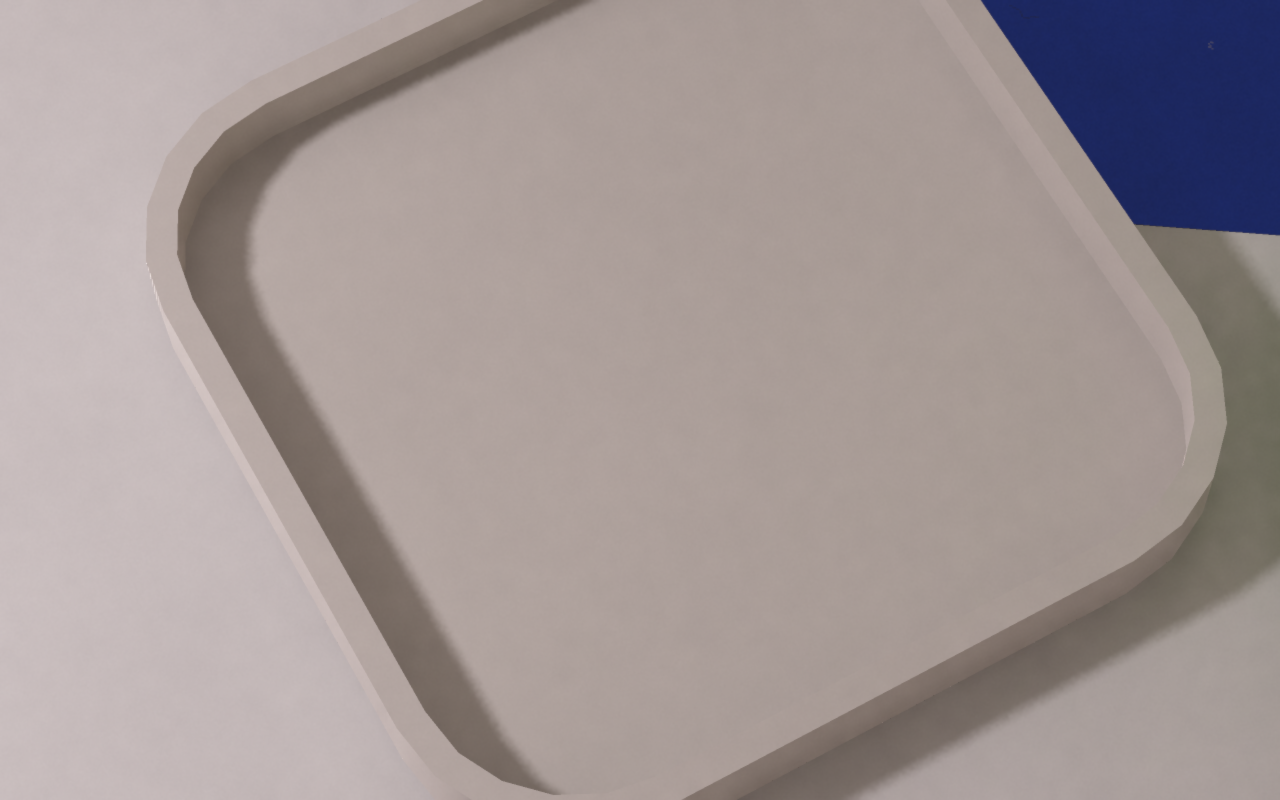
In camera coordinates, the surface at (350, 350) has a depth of 0.76 m.
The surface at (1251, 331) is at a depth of 0.76 m.
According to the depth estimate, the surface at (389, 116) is 0.78 m from the camera.
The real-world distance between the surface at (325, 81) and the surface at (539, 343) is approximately 0.07 m.
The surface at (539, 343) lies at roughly 0.76 m from the camera.
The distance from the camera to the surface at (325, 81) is 0.77 m.
